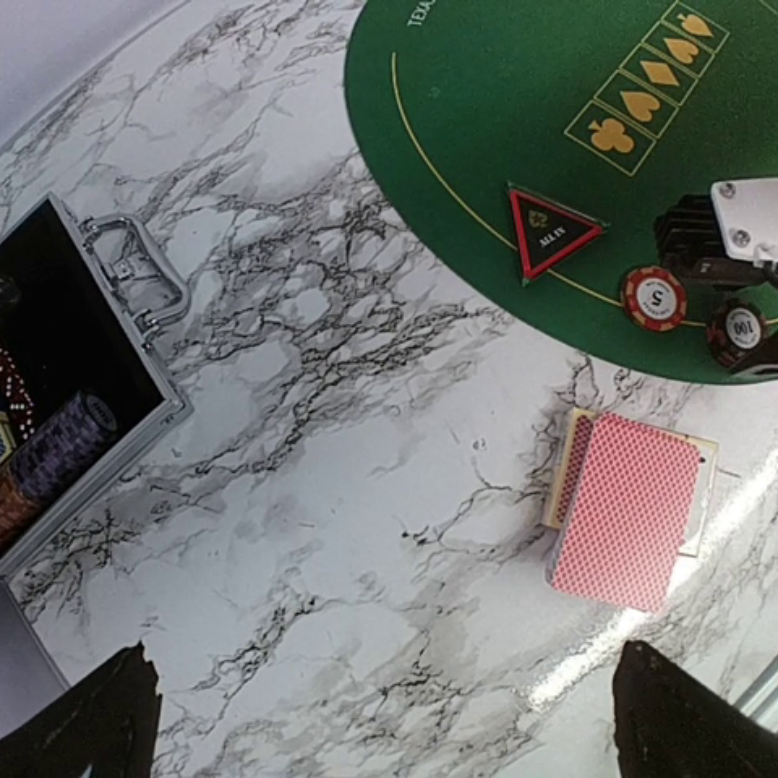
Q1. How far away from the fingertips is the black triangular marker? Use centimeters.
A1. 29.0 cm.

